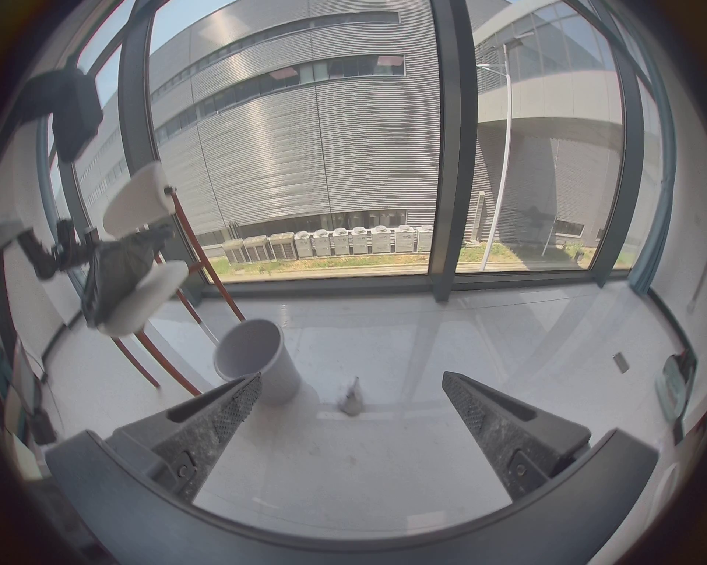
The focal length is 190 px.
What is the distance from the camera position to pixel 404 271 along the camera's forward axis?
1.009 meters

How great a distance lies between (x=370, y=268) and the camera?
39.94 inches

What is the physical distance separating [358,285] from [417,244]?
363mm

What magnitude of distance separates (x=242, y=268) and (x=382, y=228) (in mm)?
840

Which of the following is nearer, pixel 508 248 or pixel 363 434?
pixel 363 434

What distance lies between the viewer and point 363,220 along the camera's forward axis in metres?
0.864

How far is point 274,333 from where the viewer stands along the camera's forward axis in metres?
0.581

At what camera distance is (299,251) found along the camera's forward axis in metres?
0.976

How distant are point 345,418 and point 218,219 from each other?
1.109 m

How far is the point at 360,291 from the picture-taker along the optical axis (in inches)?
39.29

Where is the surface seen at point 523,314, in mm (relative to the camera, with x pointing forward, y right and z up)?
(759, 862, -156)

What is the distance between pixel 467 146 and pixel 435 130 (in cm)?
19.6

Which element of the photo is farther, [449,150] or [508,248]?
[508,248]

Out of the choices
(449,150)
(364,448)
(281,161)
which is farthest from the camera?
(281,161)

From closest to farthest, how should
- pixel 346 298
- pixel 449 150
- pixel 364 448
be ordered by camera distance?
1. pixel 364 448
2. pixel 449 150
3. pixel 346 298

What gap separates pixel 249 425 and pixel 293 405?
173 millimetres

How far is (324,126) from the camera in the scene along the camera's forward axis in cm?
63.3

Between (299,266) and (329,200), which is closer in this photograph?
(329,200)

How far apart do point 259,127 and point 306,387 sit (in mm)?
1059

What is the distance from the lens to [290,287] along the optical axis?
1.030 meters

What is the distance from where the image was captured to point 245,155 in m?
0.695

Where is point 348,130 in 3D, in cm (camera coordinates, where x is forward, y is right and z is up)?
(64.1, -1.7, 61.3)

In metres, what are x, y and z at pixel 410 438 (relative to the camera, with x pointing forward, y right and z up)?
(0.458, 0.172, -0.459)
